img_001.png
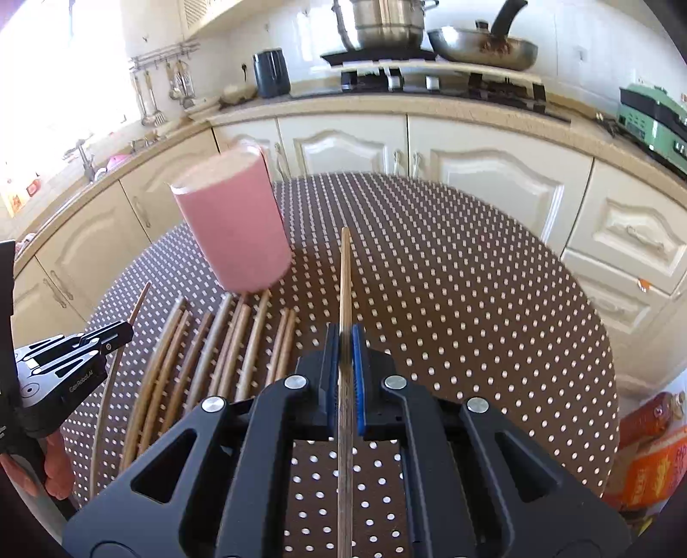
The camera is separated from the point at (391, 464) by twelve centimetres.
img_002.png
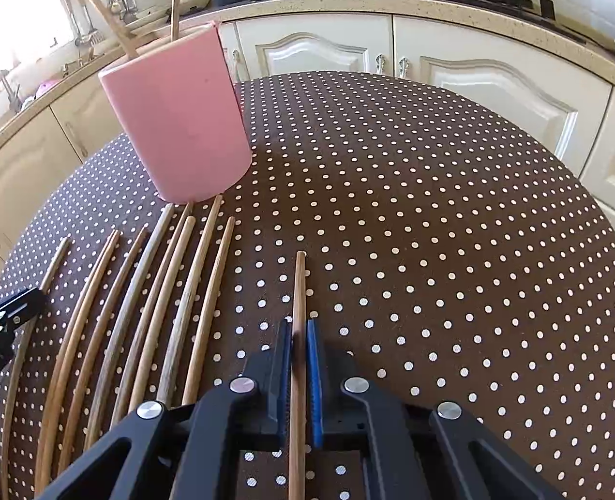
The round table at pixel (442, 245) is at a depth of fifteen centimetres.
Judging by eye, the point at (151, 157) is seventeen centimetres from the camera.
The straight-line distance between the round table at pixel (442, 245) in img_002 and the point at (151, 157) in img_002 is nineteen centimetres.
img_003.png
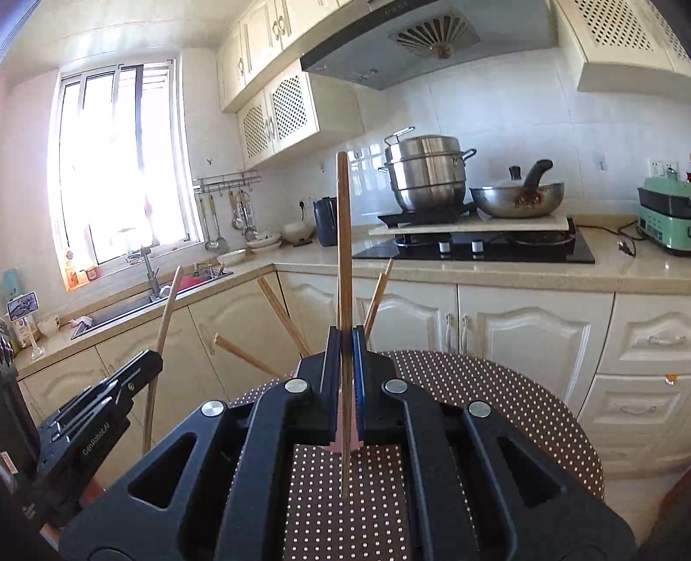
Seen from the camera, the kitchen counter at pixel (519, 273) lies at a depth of fifty-one centimetres.
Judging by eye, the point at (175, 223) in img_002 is nineteen centimetres from the camera.
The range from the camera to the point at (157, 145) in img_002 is sixteen centimetres.
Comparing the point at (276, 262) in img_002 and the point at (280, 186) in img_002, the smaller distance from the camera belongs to the point at (276, 262) in img_002.
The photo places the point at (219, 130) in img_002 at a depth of eighteen centimetres.
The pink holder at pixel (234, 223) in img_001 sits nineteen centimetres from the camera.
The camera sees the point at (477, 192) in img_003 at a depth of seventy centimetres.
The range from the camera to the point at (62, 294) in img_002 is seventeen centimetres.
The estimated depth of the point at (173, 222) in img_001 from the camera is eighty-nine centimetres.
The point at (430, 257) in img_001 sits twenty-four centimetres from the camera.
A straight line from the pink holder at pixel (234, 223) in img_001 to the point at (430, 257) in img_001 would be seventeen centimetres long.
